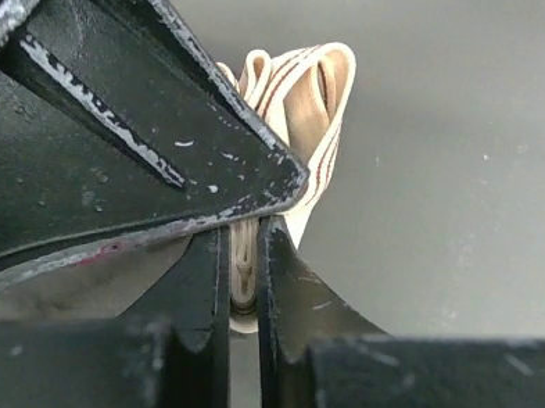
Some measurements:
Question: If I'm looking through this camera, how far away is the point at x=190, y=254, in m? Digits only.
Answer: 0.110

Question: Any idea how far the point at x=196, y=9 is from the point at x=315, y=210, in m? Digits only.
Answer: 0.083

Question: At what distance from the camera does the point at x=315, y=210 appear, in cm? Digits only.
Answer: 17.2

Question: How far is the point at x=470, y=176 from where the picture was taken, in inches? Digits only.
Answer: 6.5

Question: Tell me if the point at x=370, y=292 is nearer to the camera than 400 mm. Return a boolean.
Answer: true

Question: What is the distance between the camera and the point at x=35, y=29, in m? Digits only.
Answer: 0.092

